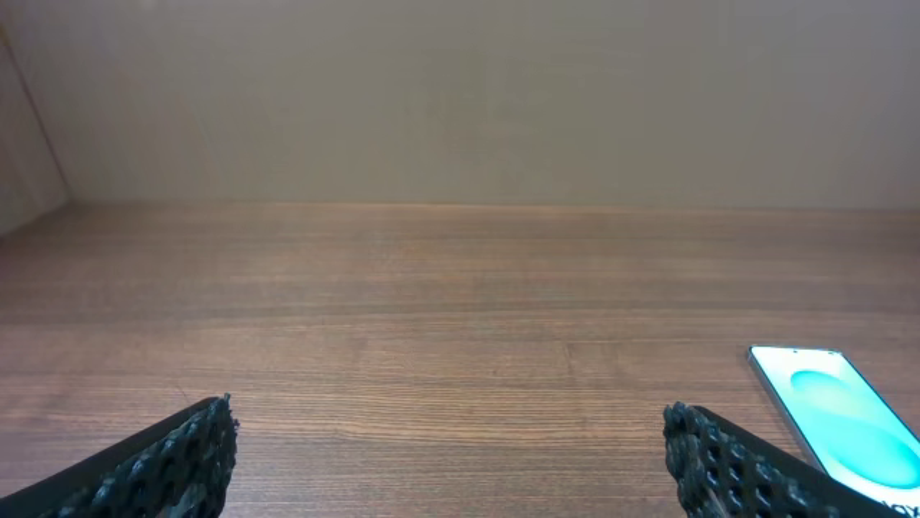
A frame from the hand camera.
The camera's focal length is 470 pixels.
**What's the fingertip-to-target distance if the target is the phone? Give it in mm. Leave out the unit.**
329

